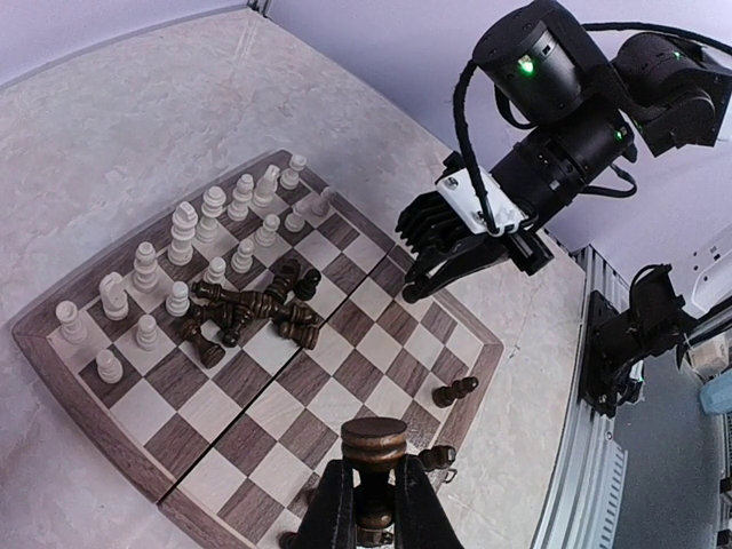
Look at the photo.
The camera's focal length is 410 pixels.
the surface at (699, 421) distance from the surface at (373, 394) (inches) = 27.7
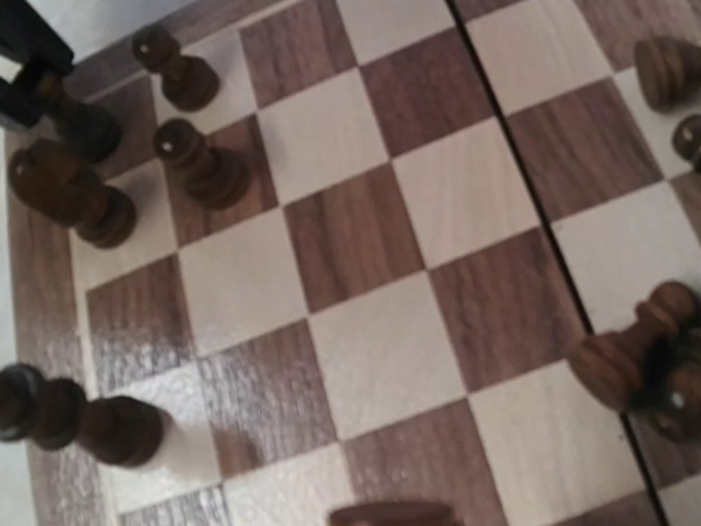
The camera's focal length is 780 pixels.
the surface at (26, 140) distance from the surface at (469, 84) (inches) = 5.5
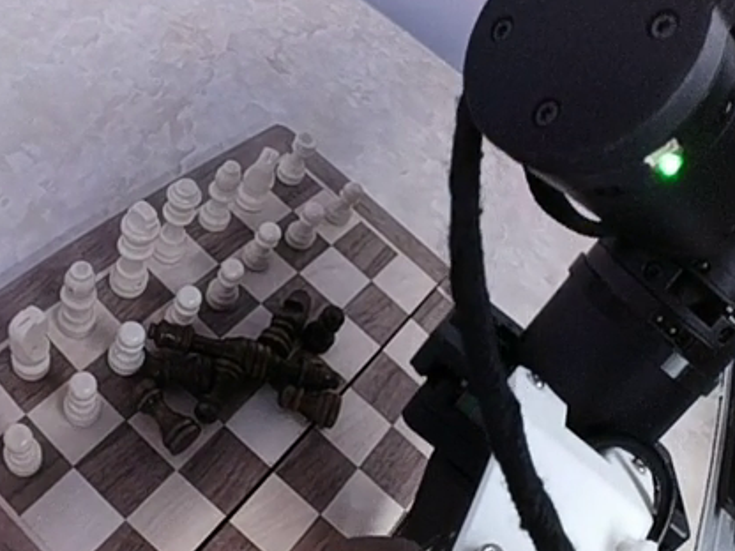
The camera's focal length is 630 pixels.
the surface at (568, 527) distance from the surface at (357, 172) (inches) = 13.3
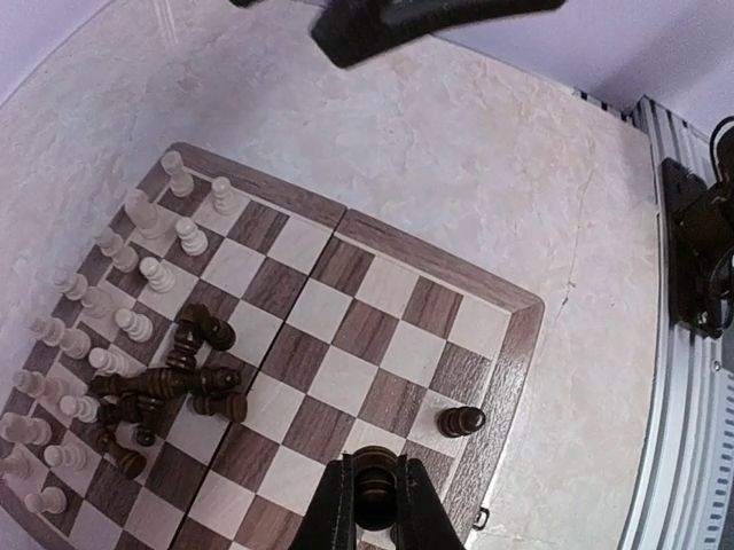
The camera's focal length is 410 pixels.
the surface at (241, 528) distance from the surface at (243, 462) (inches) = 1.5
